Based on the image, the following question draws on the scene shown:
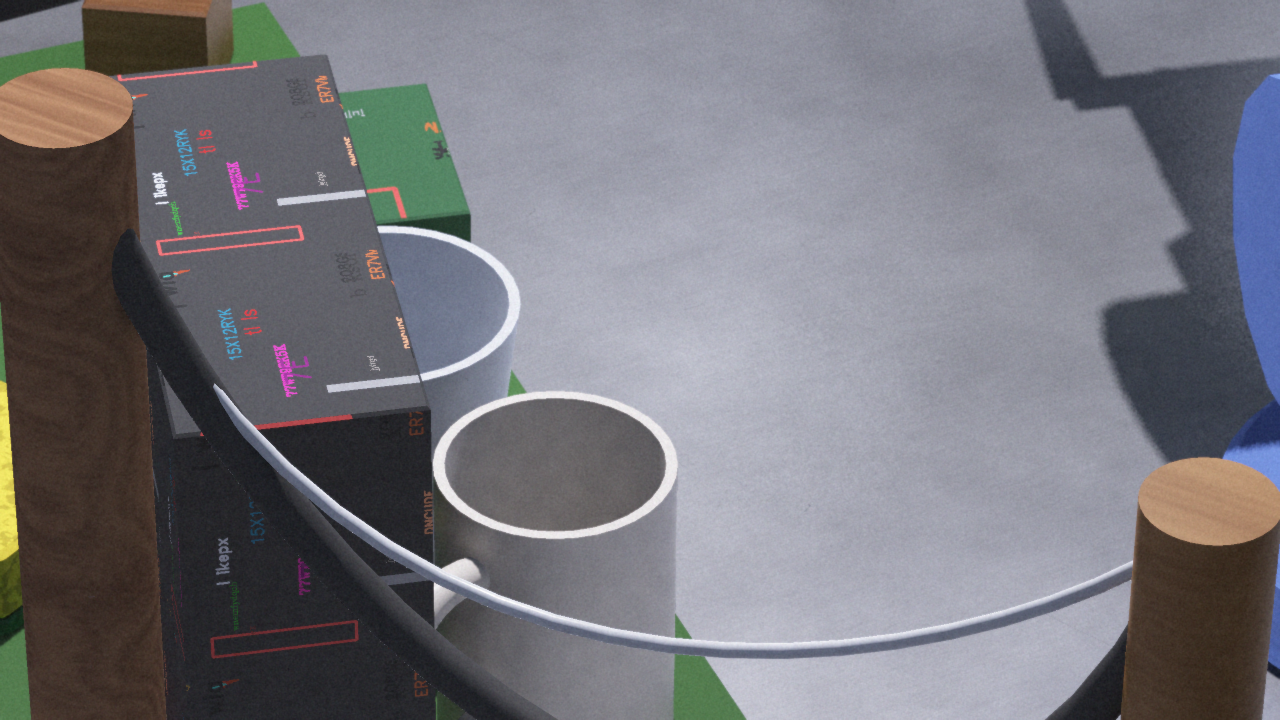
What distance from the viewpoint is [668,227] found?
1699 mm

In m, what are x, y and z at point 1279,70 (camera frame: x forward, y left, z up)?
(1.777, -0.211, 0.096)

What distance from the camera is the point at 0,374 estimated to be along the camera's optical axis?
5.350 feet

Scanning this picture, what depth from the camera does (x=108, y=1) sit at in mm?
1727

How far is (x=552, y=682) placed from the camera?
1.44 m

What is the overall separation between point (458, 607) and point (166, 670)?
0.418 feet

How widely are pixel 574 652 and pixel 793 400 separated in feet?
0.68

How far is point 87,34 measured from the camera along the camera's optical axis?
5.680 ft

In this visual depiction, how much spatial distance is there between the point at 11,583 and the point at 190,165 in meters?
0.23

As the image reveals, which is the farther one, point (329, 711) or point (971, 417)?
point (971, 417)

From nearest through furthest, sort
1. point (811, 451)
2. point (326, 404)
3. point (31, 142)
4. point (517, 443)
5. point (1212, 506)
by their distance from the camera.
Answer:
point (1212, 506) < point (31, 142) < point (326, 404) < point (517, 443) < point (811, 451)

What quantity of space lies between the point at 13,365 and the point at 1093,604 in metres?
0.56

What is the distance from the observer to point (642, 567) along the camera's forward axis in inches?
56.45

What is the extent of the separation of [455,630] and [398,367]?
202mm

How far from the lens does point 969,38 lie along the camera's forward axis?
179.1 centimetres

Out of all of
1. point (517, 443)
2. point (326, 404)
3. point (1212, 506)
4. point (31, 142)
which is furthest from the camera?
point (517, 443)

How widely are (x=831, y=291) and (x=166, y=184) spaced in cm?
39.1

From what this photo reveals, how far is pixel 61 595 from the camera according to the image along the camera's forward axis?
1.08 meters

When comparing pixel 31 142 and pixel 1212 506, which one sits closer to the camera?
pixel 1212 506

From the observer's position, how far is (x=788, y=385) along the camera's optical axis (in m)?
1.63

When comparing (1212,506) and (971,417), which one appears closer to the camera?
(1212,506)

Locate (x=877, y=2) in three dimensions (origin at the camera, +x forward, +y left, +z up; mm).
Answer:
(1808, -80, 120)

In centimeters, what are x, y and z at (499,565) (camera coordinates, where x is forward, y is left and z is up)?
(142.5, 3.7, -5.4)
